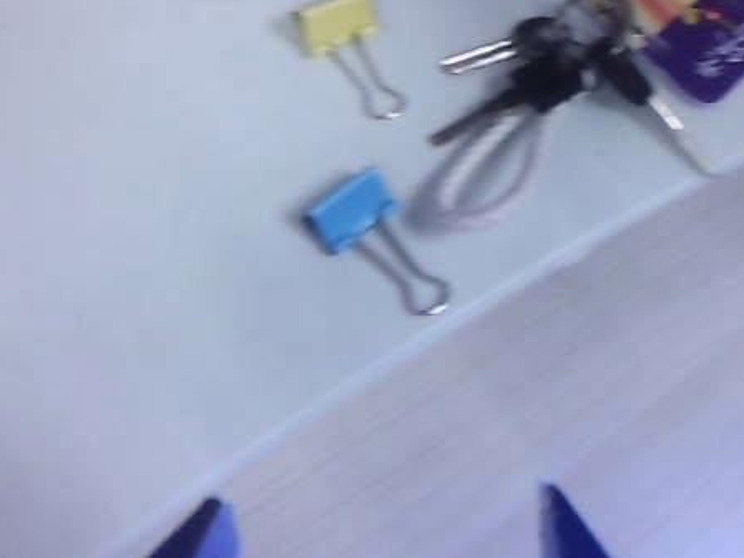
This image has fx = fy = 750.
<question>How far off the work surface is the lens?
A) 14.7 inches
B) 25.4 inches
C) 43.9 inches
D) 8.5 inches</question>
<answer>D)</answer>
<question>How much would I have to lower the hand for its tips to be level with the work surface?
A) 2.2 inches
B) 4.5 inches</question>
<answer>B)</answer>
